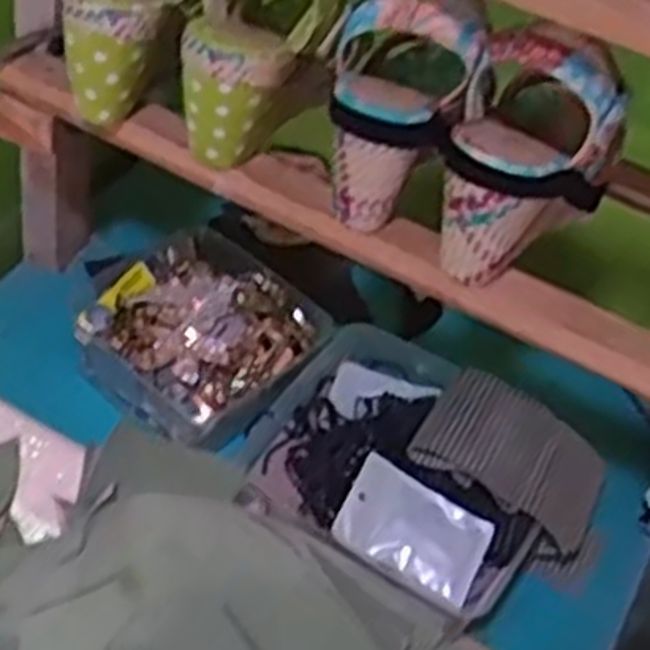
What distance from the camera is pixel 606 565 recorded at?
88.9 centimetres

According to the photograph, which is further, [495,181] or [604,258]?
[604,258]

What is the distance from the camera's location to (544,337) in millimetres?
662

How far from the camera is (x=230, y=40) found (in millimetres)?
635

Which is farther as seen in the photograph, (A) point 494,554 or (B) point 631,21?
(A) point 494,554

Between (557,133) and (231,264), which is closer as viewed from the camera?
(557,133)

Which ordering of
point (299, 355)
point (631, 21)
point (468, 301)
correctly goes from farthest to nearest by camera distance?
point (299, 355)
point (468, 301)
point (631, 21)

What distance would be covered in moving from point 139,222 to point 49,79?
10.75 inches

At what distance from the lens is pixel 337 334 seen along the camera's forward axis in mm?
881

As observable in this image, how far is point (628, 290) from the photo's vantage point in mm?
984

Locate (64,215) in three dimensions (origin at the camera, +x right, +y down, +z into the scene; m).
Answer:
(-0.223, -0.093, 0.931)

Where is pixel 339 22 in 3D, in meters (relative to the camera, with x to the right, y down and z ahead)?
(0.008, -0.177, 0.657)

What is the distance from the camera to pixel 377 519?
74.7 centimetres

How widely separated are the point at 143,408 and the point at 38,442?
19.4cm

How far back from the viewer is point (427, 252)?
2.202ft

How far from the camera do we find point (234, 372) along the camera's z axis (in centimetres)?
83.1

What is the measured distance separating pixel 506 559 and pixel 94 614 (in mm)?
323

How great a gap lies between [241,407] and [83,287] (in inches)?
8.08

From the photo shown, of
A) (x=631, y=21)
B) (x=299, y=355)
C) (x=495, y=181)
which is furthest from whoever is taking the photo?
(x=299, y=355)

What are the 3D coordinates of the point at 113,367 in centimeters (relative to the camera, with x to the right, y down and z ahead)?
(-16.0, 3.2, 82.6)

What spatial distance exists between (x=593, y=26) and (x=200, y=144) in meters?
0.249

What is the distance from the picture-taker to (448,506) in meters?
0.766

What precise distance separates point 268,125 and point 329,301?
332mm
